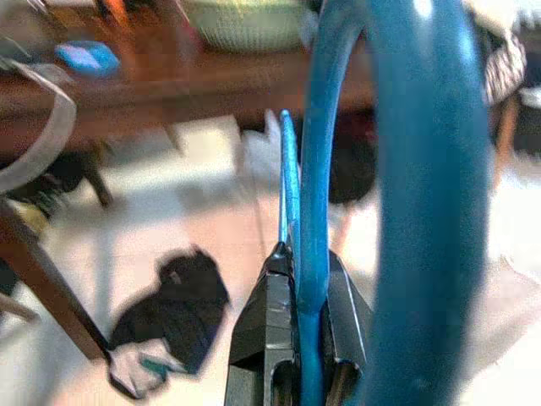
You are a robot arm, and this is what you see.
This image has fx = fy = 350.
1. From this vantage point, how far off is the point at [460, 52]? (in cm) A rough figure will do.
4 centimetres
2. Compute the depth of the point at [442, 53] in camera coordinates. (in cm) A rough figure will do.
4 centimetres
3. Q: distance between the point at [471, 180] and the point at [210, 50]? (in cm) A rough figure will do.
60 centimetres
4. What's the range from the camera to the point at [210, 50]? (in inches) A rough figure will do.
22 inches
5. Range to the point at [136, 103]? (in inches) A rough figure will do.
17 inches
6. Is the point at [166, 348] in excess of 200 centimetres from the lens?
Nope
